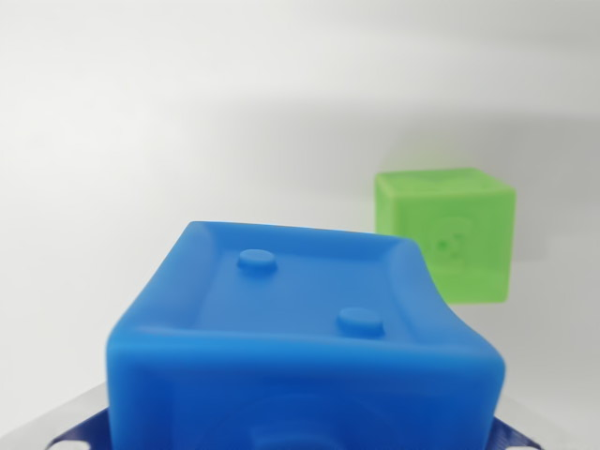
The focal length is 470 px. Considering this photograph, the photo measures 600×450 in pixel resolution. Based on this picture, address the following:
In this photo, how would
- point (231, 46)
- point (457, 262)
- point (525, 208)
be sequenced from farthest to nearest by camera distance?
1. point (525, 208)
2. point (231, 46)
3. point (457, 262)

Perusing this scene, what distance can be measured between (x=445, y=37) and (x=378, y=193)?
0.084 metres

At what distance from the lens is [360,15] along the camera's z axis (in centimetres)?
23.5

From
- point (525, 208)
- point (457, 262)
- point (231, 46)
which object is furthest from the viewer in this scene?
point (525, 208)

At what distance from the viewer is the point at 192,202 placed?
261mm

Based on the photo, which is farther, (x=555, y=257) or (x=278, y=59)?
(x=555, y=257)

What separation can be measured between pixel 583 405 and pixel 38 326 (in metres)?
0.335

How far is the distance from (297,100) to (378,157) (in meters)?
0.052

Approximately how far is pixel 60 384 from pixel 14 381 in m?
0.028

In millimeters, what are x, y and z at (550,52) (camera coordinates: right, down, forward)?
(122, -87, 240)

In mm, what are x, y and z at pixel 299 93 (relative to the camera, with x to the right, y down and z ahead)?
(-4, -69, 245)

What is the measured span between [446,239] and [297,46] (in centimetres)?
12.0

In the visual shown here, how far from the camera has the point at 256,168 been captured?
25.6 cm

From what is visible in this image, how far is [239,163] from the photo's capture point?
0.255m

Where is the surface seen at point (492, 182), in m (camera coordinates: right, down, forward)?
(0.088, -0.021, 0.226)

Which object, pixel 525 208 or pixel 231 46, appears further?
pixel 525 208

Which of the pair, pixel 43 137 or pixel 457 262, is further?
pixel 43 137

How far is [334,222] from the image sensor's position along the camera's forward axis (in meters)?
0.264

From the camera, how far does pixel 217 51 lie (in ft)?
0.786

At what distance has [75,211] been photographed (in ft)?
0.861

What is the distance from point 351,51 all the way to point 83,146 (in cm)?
14.8

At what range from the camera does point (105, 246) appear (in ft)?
0.879

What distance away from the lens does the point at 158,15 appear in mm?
235
